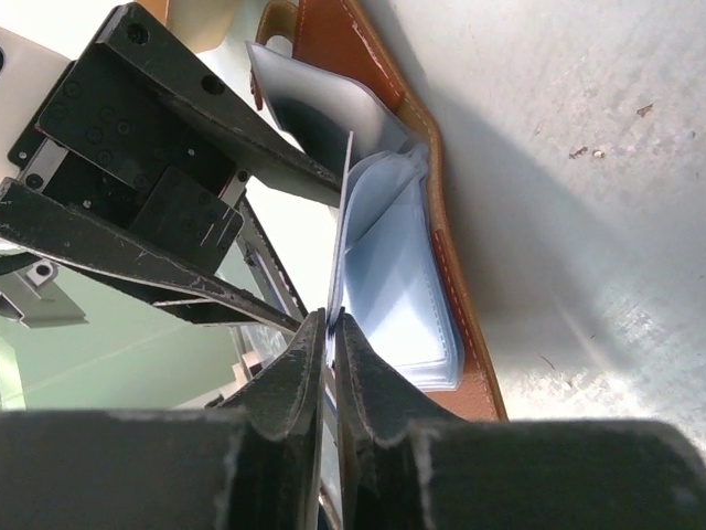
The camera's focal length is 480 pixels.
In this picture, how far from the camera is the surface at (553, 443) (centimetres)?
3.2 cm
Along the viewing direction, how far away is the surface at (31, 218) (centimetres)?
16.6 cm
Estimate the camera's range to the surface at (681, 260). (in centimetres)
8.8 cm
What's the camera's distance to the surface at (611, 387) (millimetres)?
115 mm
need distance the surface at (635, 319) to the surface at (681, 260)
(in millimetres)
19 mm
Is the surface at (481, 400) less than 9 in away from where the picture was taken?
Yep
